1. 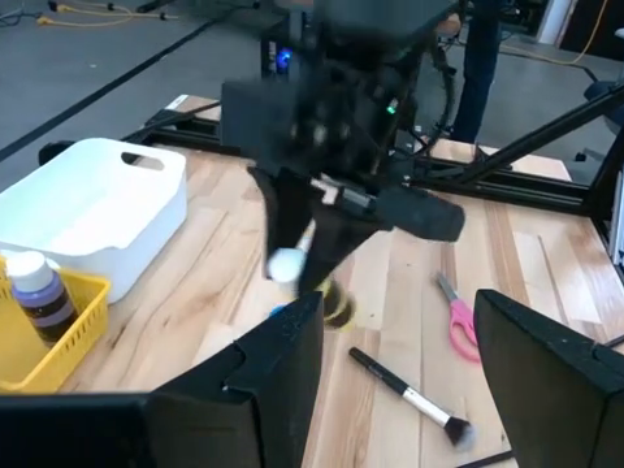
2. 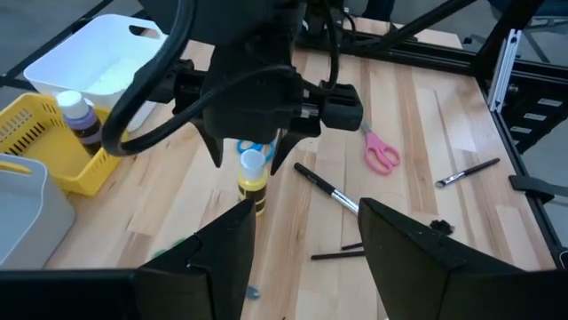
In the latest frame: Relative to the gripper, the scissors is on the right.
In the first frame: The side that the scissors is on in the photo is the right.
